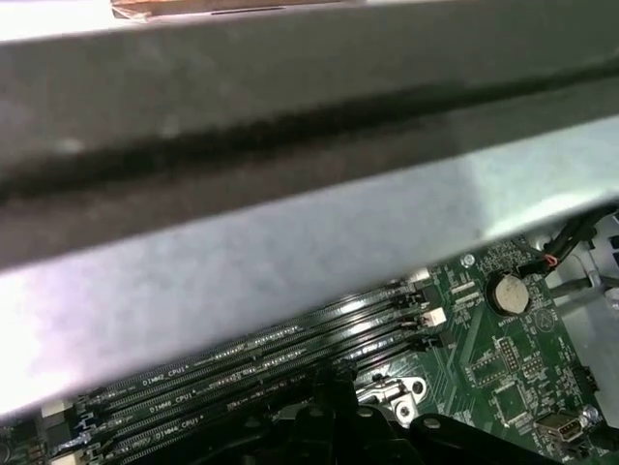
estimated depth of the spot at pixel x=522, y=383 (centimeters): 19.3
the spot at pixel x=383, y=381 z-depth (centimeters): 17.2
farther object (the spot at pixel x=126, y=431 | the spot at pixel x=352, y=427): spot at pixel x=126, y=431
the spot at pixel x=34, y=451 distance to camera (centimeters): 13.7
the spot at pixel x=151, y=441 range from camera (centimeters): 14.2
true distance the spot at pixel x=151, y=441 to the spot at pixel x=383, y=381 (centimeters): 9.8
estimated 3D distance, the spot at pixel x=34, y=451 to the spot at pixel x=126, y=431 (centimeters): 3.3
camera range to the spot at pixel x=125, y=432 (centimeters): 13.9
